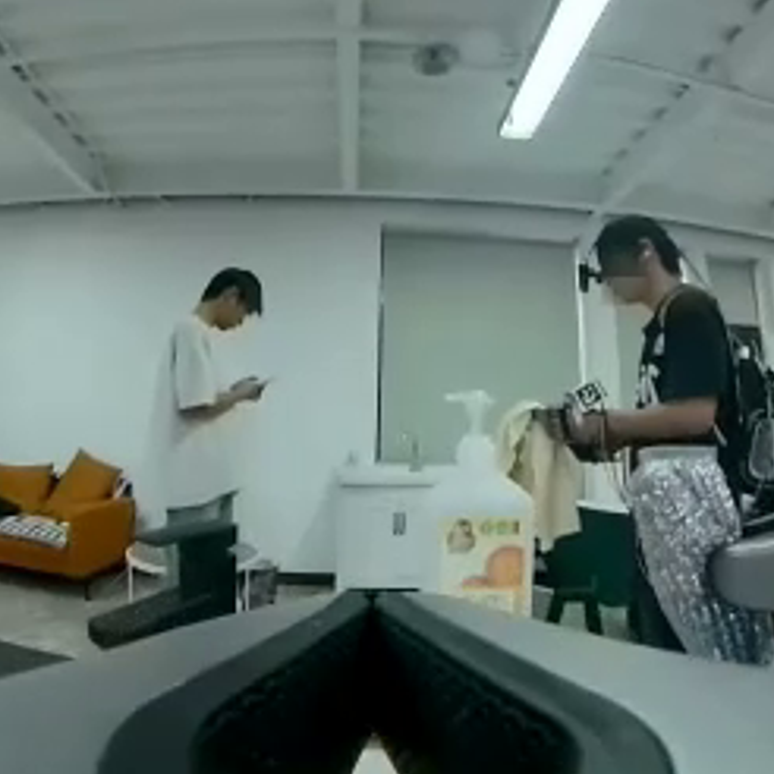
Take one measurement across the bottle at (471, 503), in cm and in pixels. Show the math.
True size ≈ 8.8 cm
Edges: (426, 503), (530, 503)
Size in pixels = 530 - 426 = 104 px
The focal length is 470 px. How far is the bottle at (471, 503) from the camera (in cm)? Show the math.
Distance from the camera = focal length · true size / size in pixels = 470 · 8.8 / 104 = 39.8 cm
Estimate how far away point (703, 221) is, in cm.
328.6
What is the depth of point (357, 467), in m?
2.880
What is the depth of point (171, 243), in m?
3.254
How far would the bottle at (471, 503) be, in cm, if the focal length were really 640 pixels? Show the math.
Distance from the camera = focal length · true size / size in pixels = 640 · 8.8 / 104 = 54.2 cm
